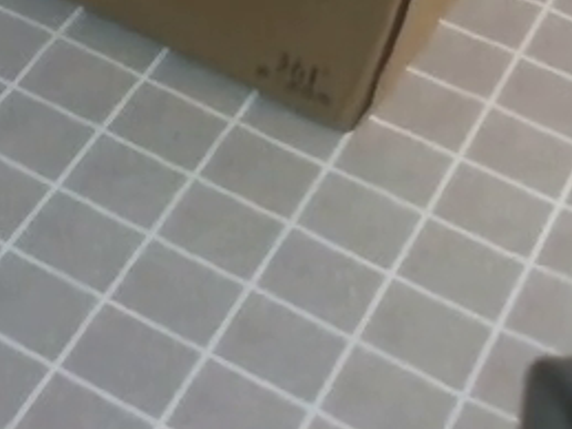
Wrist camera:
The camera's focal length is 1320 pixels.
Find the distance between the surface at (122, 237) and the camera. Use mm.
The camera is 563 mm from the surface at (122, 237).
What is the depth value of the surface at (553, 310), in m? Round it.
Roughly 0.58 m.
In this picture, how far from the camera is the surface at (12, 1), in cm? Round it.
The surface at (12, 1) sits about 63 cm away.
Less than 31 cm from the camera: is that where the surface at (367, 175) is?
No.
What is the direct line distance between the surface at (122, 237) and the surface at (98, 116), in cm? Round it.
Estimated: 7 cm.
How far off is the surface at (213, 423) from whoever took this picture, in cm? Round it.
Estimated at 52 cm.
